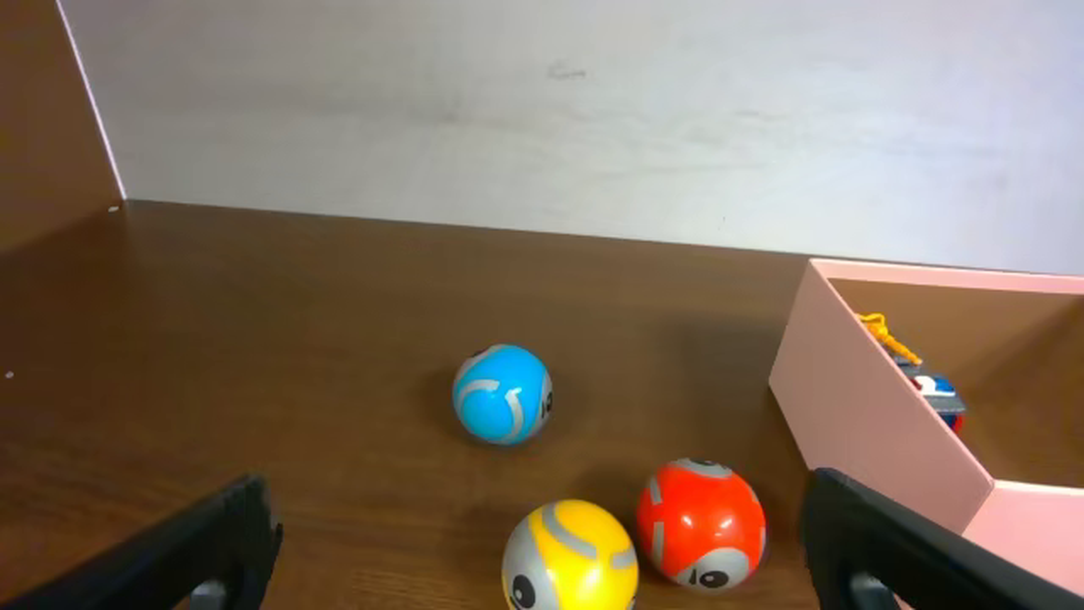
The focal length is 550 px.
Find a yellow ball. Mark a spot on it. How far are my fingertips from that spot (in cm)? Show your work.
Where the fingertips would meet: at (537, 501), depth ≈ 9.5 cm
Yellow ball: at (569, 570), depth ≈ 21.8 cm
Ahead = object depth − fingertip depth = 21.8 − 9.5 = 12.3 cm
Right of the fingertips ≈ 1.2 cm
Down from the fingertips ≈ 7.1 cm
Distance = √(ahead² + right² + down²) = √(12.3² + 1.2² + 7.1²) = 14.3 cm
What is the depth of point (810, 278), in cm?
35.8
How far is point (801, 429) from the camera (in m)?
0.35
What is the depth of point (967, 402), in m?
0.39
